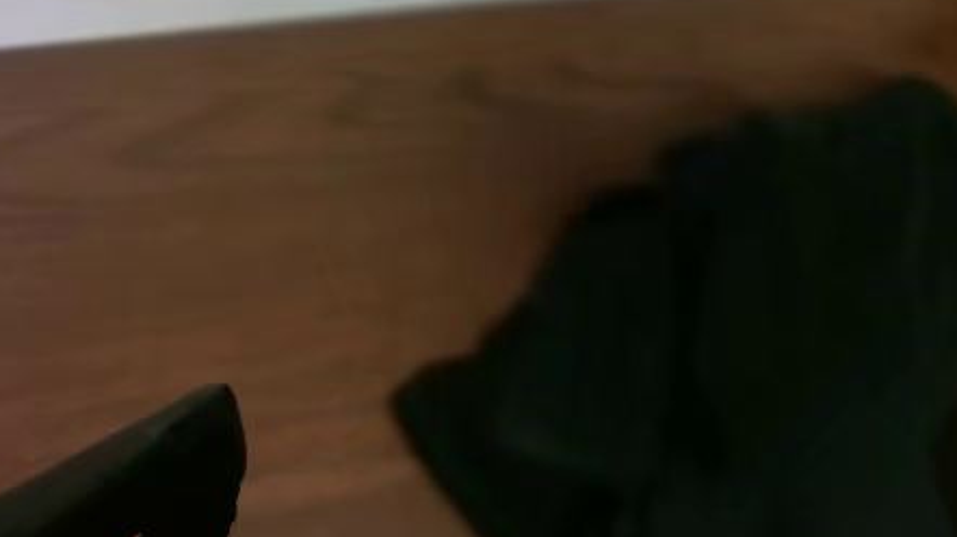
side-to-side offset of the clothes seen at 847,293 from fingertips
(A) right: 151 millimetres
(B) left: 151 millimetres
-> (A)
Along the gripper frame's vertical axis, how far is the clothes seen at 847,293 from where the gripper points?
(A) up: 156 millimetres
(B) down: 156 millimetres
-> (B)
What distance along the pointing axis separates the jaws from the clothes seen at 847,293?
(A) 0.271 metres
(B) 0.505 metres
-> (A)
